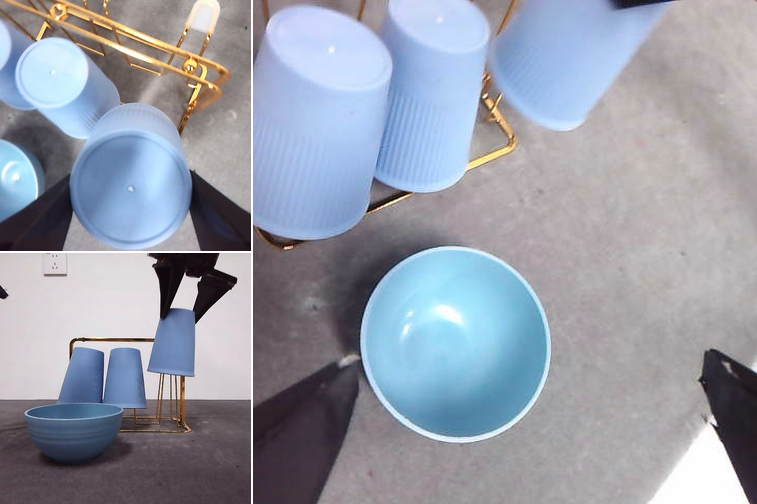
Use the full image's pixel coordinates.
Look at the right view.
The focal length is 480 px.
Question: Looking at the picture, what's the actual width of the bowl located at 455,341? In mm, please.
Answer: Roughly 120 mm

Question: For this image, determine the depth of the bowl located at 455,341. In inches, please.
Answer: Roughly 13.4 in

